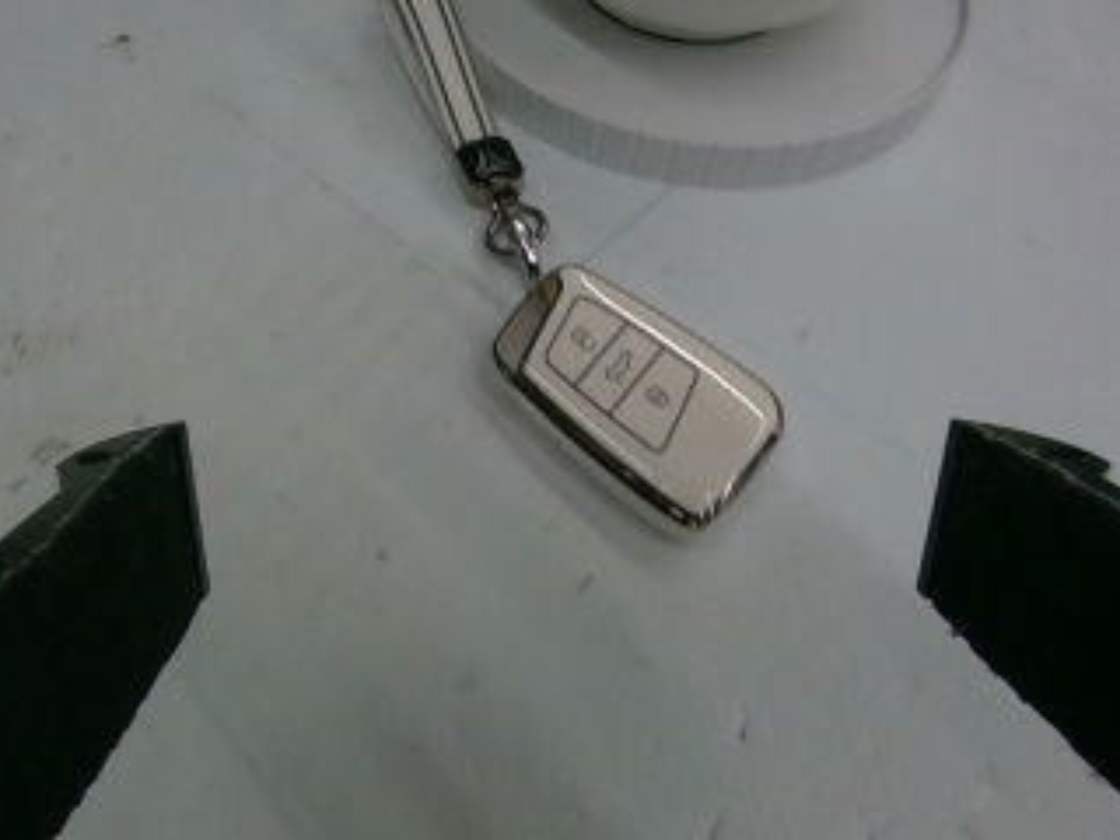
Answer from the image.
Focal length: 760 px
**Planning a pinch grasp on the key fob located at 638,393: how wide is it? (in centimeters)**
around 4cm

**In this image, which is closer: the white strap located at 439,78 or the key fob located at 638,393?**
the key fob

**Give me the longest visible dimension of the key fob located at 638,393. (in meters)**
around 0.06m

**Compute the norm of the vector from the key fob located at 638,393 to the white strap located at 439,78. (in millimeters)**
around 113mm

